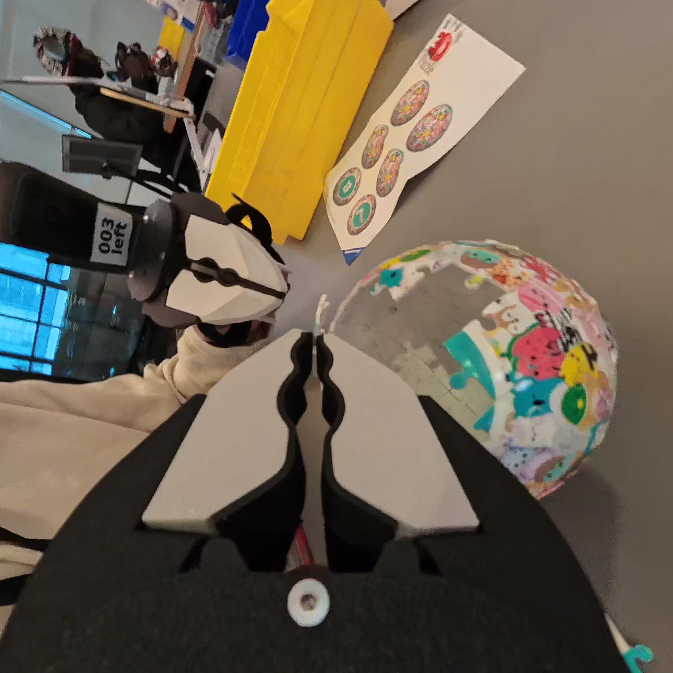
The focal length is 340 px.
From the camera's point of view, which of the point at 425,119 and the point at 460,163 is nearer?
the point at 460,163

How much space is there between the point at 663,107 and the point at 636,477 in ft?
0.640

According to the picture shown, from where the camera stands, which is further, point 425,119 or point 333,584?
point 425,119

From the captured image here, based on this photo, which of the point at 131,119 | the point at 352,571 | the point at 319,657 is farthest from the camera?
the point at 131,119

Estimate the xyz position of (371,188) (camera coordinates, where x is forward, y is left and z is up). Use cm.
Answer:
(39.6, -3.6, 16.0)

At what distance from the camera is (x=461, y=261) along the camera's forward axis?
0.138 metres

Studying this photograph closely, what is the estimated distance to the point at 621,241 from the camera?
0.203 meters

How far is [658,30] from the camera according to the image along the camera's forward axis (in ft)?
0.729

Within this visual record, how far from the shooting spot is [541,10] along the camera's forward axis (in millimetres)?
290

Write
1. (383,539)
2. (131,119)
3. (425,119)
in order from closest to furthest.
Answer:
(383,539)
(425,119)
(131,119)

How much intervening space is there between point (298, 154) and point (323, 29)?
0.118 meters

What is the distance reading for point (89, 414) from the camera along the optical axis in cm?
36.4

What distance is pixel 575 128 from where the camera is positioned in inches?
9.53

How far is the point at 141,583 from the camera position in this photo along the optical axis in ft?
0.161

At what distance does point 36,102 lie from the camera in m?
3.884

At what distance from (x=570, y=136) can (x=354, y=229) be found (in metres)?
0.206

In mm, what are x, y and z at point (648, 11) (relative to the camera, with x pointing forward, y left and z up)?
(229, -178, 186)

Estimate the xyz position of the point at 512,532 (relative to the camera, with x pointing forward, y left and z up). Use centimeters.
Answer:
(6.2, -3.2, -3.6)

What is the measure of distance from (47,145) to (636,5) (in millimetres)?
5742

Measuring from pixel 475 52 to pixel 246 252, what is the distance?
294 mm

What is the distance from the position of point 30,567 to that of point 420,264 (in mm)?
360

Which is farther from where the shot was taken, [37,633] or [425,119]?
[425,119]

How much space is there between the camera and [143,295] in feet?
0.784
